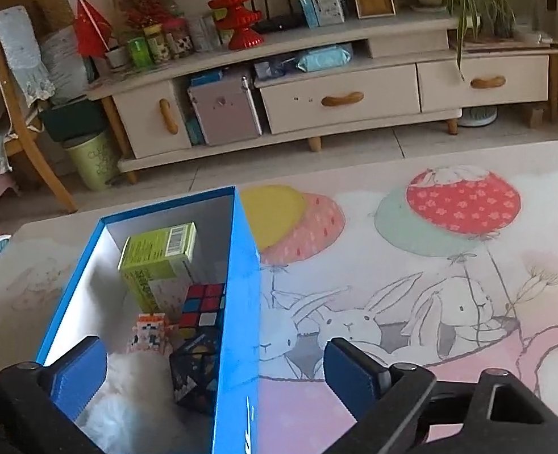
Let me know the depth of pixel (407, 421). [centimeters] 7.1 centimeters
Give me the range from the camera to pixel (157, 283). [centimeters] 41.7 centimeters
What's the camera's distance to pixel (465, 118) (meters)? 1.469 meters
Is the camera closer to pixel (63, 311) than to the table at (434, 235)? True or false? true
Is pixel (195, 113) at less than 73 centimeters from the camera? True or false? false
